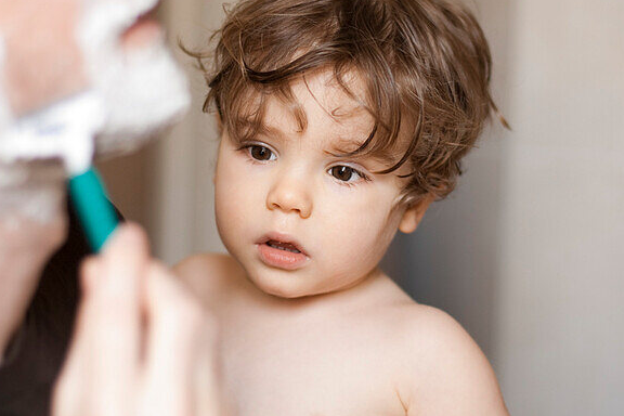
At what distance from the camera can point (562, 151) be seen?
1.20m

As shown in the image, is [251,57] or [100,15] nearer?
[100,15]

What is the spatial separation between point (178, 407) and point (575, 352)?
0.91 meters

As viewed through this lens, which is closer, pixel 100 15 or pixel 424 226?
pixel 100 15

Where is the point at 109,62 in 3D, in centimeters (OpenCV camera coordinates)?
(-9, -6, 45)

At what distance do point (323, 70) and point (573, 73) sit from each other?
0.55m

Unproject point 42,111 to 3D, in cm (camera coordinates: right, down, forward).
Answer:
(-11, -4, 43)

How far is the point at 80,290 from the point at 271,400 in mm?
211

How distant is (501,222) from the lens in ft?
4.00

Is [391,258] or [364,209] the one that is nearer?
[364,209]

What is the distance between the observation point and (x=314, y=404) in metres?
0.71

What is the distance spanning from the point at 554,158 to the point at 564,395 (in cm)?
28

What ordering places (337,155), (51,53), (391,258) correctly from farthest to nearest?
(391,258) > (337,155) > (51,53)

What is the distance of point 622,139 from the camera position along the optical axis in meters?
1.19

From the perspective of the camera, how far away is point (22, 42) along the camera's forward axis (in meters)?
0.42

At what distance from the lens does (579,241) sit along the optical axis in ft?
4.01

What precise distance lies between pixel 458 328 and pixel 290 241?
0.46 ft

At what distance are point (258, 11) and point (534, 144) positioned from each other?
55 cm

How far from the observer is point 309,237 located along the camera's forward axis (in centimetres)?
71

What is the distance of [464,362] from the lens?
722mm

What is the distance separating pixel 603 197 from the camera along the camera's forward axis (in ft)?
3.97

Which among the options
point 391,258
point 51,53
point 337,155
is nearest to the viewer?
point 51,53

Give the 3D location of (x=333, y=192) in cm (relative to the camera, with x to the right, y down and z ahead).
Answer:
(1, -1, 70)
